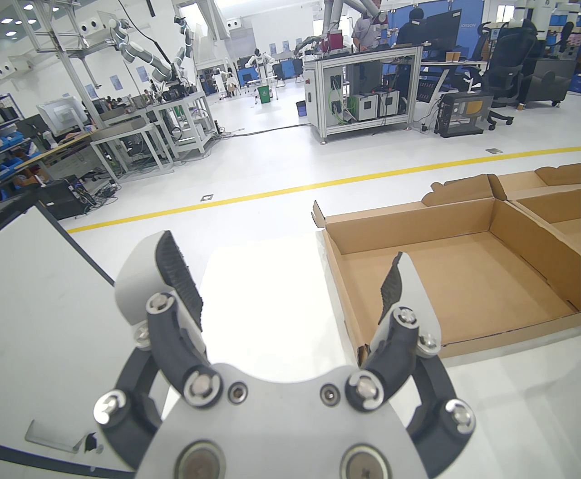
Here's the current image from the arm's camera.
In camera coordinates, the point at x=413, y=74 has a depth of 248 cm.
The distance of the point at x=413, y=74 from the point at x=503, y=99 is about 137 cm.
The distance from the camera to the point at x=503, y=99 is 259 cm.
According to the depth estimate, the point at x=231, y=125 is 443 cm from the camera.
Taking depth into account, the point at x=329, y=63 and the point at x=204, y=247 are 252 cm apart.
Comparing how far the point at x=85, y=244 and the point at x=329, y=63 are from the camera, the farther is the point at x=329, y=63.
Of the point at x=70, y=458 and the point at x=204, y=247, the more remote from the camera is the point at x=204, y=247.
